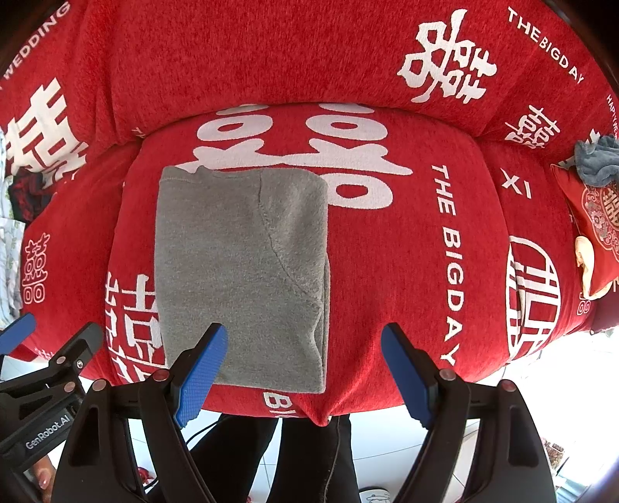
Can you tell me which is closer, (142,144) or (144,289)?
(144,289)

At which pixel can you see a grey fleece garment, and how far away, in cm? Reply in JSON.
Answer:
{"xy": [242, 271], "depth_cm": 26.2}

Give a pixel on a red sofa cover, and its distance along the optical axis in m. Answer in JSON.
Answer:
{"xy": [387, 252], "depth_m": 0.315}

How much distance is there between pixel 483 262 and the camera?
32.3 cm

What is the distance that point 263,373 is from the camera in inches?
9.99

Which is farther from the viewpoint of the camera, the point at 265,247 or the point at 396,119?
the point at 396,119

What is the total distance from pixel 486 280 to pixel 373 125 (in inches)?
13.35

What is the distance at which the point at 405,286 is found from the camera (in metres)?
0.307

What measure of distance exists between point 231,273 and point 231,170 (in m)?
0.179

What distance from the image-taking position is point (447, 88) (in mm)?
268

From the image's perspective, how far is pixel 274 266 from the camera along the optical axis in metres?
0.263

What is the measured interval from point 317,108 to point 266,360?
1.380 ft

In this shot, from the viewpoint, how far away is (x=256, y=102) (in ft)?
1.145

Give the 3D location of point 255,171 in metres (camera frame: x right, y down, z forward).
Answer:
(-0.067, -0.125, 0.298)

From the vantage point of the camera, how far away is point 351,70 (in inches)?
10.56

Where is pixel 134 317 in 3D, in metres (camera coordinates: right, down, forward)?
(-0.271, 0.084, 0.301)

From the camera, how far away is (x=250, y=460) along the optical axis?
347 millimetres

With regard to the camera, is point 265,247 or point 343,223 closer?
point 265,247

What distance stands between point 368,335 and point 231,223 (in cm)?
22.2
